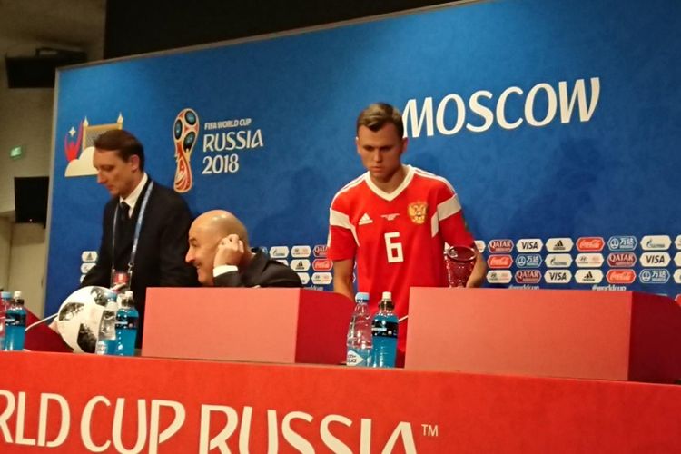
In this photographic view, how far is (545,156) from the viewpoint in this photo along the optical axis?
358 centimetres

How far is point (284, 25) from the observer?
465 centimetres

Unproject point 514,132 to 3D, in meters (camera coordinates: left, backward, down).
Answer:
(-0.66, -3.68, -0.36)

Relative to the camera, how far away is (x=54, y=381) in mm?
2037

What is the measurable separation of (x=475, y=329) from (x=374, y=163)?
1.73 m

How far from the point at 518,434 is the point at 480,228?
230 cm

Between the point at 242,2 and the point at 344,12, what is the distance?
0.63 meters

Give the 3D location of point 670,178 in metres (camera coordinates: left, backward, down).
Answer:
(-1.11, -3.29, -0.16)

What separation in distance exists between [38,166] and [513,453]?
300 inches

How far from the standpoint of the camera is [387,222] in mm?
3414

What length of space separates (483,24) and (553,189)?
745 millimetres

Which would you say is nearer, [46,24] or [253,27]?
[253,27]

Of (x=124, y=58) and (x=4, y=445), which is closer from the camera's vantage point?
(x=4, y=445)

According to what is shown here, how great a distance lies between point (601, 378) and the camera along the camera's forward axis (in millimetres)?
1551

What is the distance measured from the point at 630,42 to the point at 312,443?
2.31m

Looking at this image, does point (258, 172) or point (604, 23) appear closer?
point (604, 23)

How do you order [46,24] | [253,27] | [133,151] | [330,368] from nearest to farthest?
[330,368] → [133,151] → [253,27] → [46,24]

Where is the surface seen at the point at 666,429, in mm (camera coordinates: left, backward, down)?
(-447, -1336, 278)

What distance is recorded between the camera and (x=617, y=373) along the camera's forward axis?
1.53m

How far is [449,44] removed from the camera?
3896mm

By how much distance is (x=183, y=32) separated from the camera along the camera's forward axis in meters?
5.00

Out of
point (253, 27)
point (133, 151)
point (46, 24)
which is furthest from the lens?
point (46, 24)

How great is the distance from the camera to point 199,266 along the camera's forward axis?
3078 millimetres
